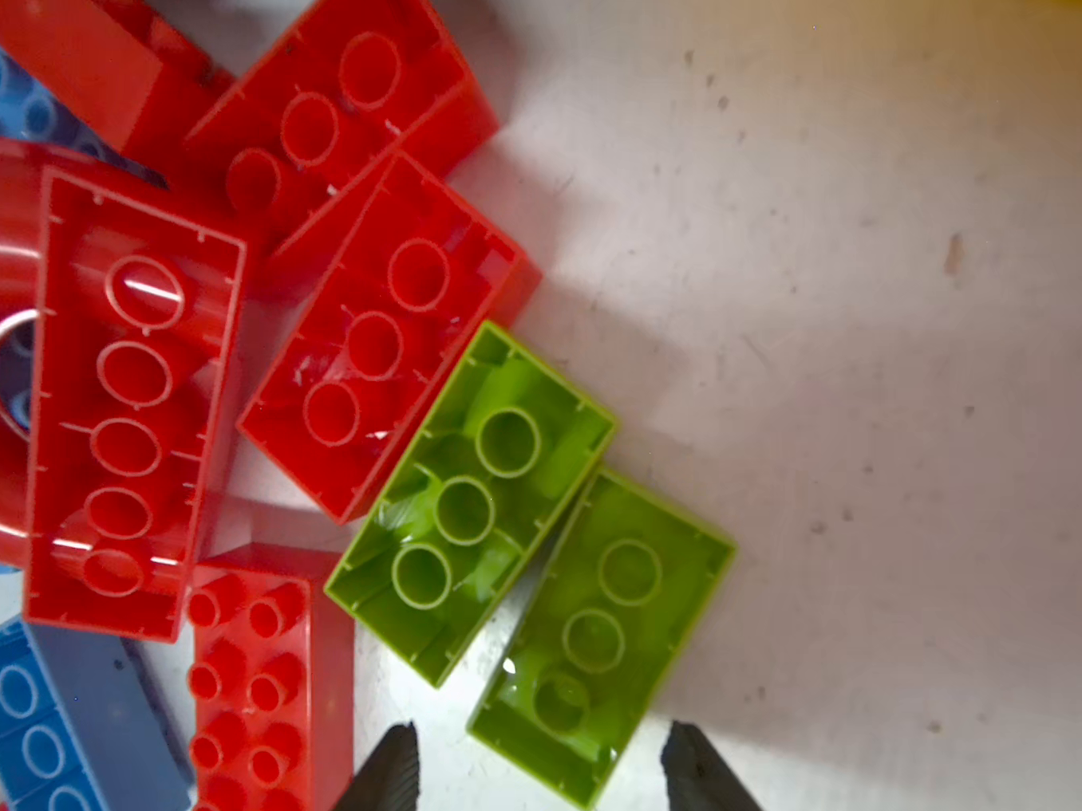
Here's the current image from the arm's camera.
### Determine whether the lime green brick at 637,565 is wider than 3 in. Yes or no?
No.

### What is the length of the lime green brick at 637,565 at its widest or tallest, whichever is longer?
2.5 in.

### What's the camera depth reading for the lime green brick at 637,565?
4.6 in.

